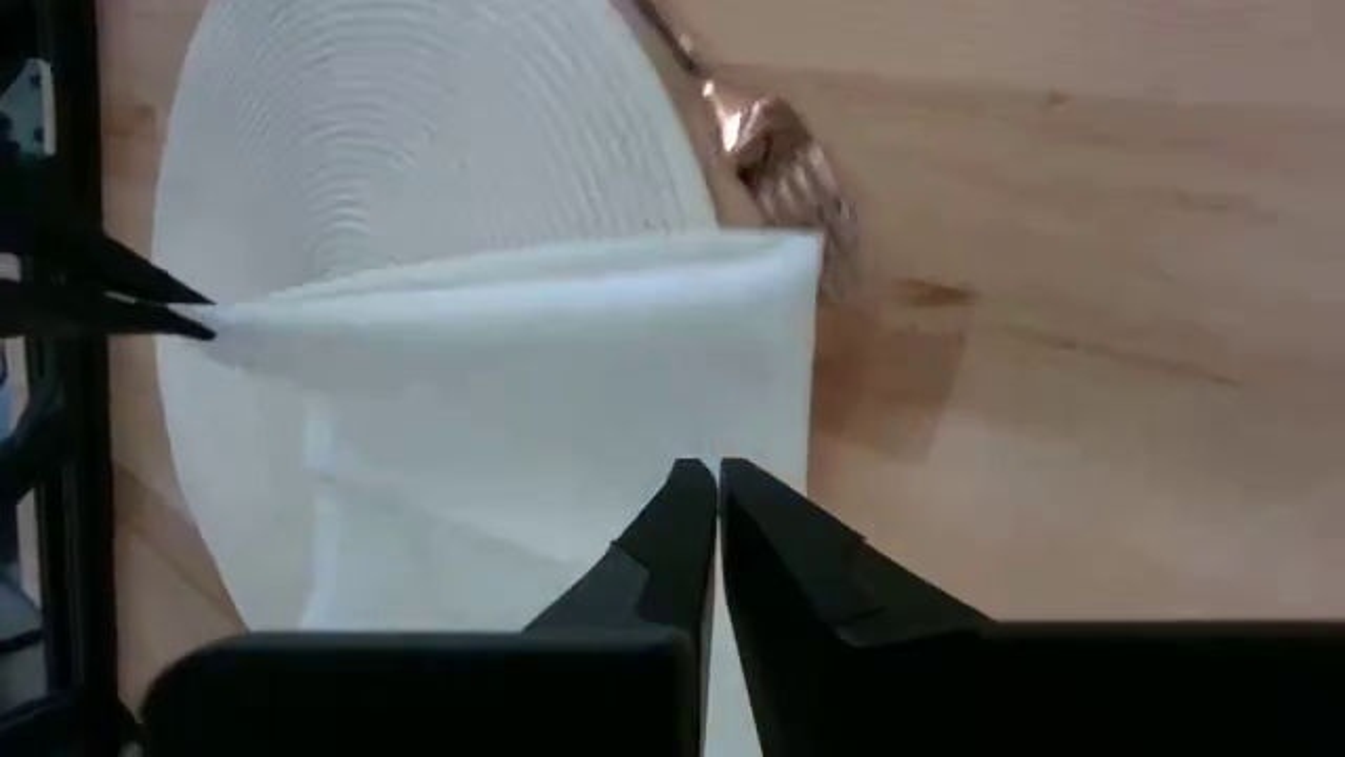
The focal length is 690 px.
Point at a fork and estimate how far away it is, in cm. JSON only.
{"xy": [768, 146], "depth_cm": 18.6}
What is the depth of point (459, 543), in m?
0.267
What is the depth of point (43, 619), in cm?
49.6
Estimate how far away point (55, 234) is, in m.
0.203
